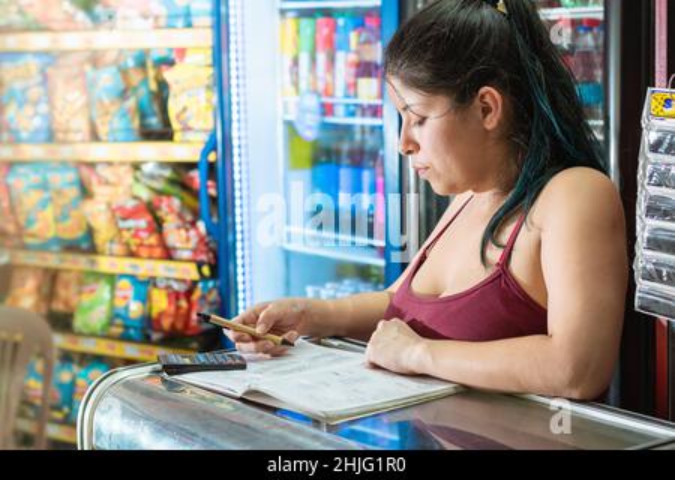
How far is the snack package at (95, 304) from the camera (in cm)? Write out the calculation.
Opposite edges: (97, 273), (89, 335)
Physical size: about 26.1 cm
Size in pixels = sqrt((97 - 89)^2 + (335 - 273)^2) = 63 px
Focal length: about 1000 px
Distance = focal length * physical size / size in pixels = 1000 * 26.1 / 63 = 414.3 cm
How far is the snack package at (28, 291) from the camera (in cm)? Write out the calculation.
Opposite edges: (35, 267), (26, 309)
Physical size: about 18.7 cm
Size in pixels = sqrt((35 - 26)^2 + (309 - 267)^2) = 43 px
Distance = focal length * physical size / size in pixels = 1000 * 18.7 / 43 = 434.9 cm
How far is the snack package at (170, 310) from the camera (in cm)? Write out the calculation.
Opposite edges: (170, 279), (170, 334)
Physical size: about 22.1 cm
Size in pixels = 334 - 279 = 55 px
Distance = focal length * physical size / size in pixels = 1000 * 22.1 / 55 = 401.8 cm
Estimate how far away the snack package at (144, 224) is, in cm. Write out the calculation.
Opposite edges: (129, 198), (150, 259)
Physical size: about 25.6 cm
Size in pixels = sqrt((150 - 129)^2 + (259 - 198)^2) = 65 px
Distance = focal length * physical size / size in pixels = 1000 * 25.6 / 65 = 393.8 cm
